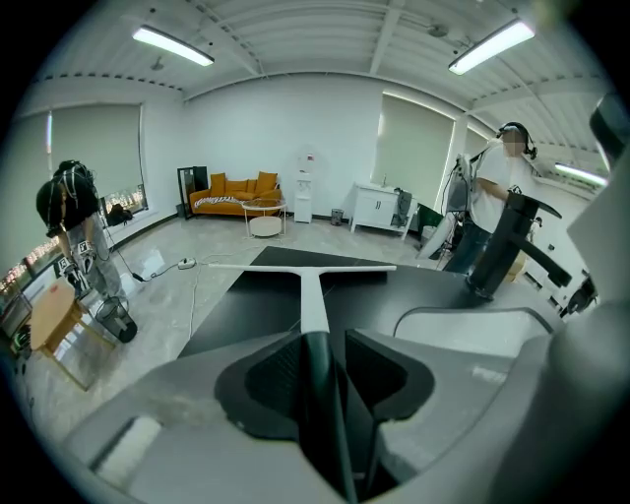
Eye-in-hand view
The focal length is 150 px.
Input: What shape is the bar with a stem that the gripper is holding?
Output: Like a letter T
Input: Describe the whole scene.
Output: A wide fisheye view shows a bright room with white walls, ceiling lights and a shiny floor, with a gripper holding a pale tool in the foreground. One person bends over near a wooden table on the left, and another wearing a headset stands on the right. An orange sofa, a small round table and white furniture are along the back of the room.
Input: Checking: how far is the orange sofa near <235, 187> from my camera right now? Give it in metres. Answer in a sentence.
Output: I'd estimate 2.33m.
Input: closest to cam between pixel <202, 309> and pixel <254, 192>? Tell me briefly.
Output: Should be pixel <202, 309>.
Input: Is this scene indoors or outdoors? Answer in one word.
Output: Indoors
